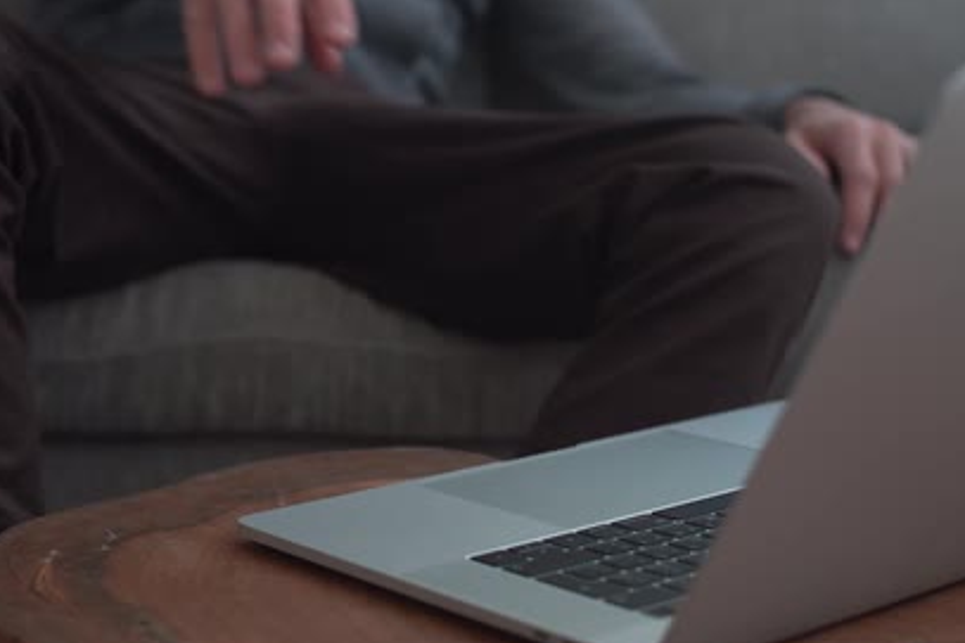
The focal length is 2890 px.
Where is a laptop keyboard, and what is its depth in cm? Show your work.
Position in the image: (624, 556)
Edge pixels: (475, 561), (712, 542)
Size in the image = √((712 − 475)² + (561 − 542)²) = 238 px
Actual size ≈ 9.5 cm
Distance from the camera = focal length × actual size / size in the image = 2890 × 9.5 / 238 = 115.4 cm
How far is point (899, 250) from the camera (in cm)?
100.4
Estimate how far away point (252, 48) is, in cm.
148.8
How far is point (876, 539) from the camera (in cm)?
109.7
